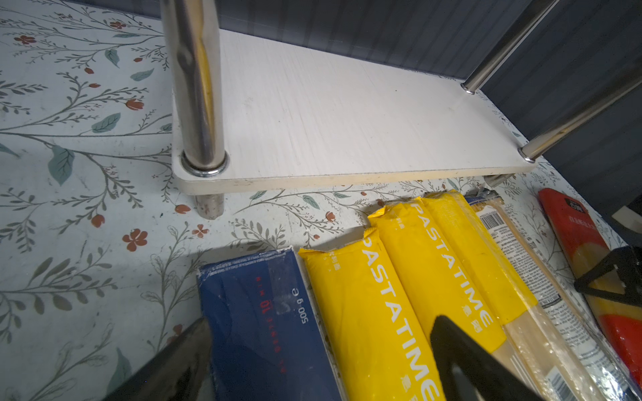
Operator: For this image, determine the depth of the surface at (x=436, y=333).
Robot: 9.1 cm from the camera.
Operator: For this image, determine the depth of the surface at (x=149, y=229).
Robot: 18.5 cm from the camera.
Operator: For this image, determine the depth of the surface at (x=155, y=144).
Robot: 22.6 cm from the camera.
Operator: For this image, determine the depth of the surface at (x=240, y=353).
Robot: 13.4 cm from the camera.
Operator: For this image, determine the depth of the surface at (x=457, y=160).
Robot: 28.1 cm from the camera.
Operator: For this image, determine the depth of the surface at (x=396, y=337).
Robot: 18.1 cm from the camera.
